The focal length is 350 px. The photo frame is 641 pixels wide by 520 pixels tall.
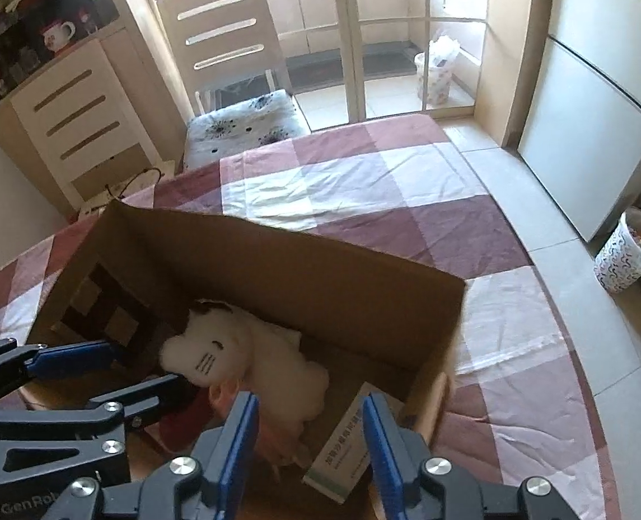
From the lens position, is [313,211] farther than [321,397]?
Yes

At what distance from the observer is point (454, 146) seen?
1.416 feet

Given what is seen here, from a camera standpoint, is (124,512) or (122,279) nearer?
(124,512)

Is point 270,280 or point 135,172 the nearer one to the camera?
point 270,280

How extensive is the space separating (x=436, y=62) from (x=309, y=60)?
63.7cm

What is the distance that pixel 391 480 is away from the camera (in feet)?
0.235

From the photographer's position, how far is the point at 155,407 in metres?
0.127

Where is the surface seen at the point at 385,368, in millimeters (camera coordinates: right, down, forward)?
(54, 87, 267)

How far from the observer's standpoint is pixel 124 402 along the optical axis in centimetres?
11.8

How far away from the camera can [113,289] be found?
21.8 cm

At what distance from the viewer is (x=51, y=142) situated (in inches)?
32.62

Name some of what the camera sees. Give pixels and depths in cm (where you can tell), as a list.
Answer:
- drawer cabinet [132,76]: 85.6 cm
- small white carton [344,449]: 22.4 cm
- open cardboard box [316,270]: 18.4 cm
- patterned bin [630,253]
- white fridge [613,91]
- white plush cat [227,354]: 21.5 cm

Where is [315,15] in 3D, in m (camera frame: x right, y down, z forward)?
(-0.010, -1.027, 1.165)

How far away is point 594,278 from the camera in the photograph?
106.6 centimetres

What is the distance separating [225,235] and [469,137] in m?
1.720

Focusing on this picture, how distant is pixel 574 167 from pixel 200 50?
4.792 ft

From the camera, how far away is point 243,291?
246 millimetres
